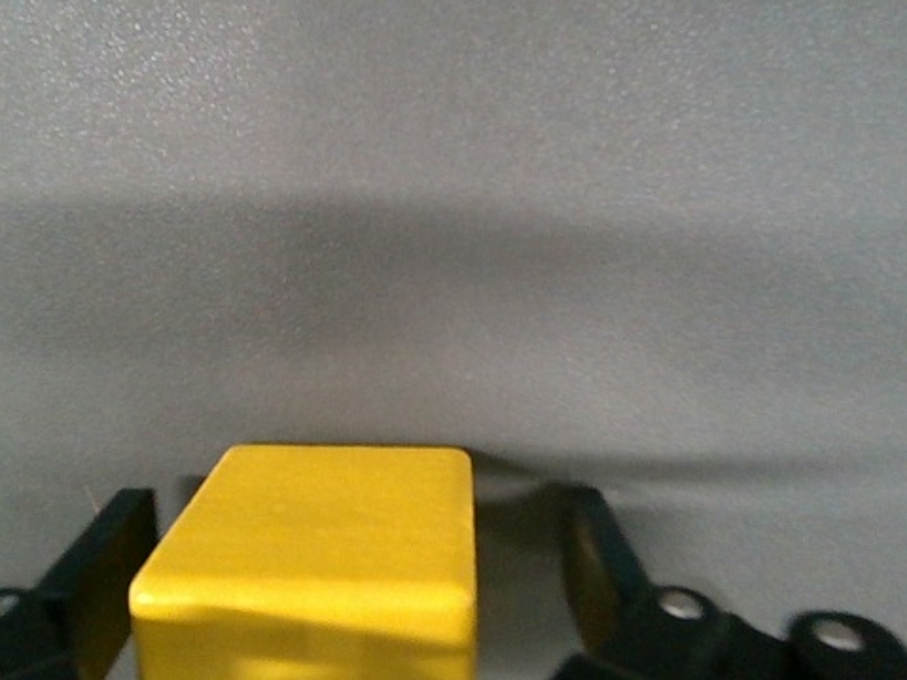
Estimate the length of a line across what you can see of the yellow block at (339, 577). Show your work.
True span ~ 4.9 cm
Opposite edges: (137, 577), (474, 577)
Span in pixels = 474 - 137 = 337 px
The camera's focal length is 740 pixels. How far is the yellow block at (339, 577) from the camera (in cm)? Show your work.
Distance = focal length * true span / span in pixels = 740 * 4.9 / 337 = 10.8 cm
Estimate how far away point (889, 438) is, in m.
0.143
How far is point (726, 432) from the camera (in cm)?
14.5
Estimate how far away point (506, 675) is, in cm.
15.5
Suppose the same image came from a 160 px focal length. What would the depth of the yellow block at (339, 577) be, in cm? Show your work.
Distance = focal length * true span / span in pixels = 160 * 4.9 / 337 = 2.3 cm
